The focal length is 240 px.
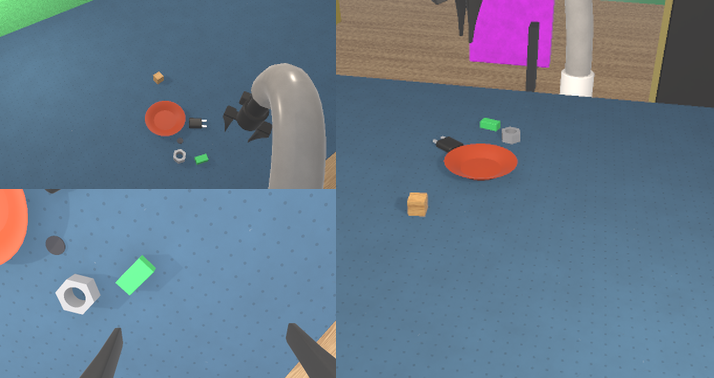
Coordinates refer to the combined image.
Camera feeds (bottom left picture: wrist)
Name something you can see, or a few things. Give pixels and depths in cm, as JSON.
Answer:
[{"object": "block", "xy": [136, 275], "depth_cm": 26.9}, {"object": "nut", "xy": [72, 299], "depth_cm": 29.6}, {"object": "coin", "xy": [55, 245], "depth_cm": 28.3}]

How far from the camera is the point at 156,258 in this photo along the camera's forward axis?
27.7 cm

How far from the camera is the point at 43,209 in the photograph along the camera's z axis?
0.272 m

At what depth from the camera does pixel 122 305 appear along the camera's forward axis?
0.992 feet

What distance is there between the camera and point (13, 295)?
313 millimetres

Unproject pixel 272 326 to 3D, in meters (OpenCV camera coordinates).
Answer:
(0.128, 0.053, 0.291)

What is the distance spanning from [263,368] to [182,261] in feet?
0.586

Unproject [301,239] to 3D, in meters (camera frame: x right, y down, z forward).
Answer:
(0.142, -0.047, 0.252)

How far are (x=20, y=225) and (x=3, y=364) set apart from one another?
207 mm

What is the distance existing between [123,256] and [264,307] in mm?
175

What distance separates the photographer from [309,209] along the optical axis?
241mm

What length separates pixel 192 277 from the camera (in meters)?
0.280

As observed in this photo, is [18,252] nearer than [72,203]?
No

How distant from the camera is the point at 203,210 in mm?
254

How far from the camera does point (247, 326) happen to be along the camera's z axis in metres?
0.294

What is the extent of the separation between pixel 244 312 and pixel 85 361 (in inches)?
8.64
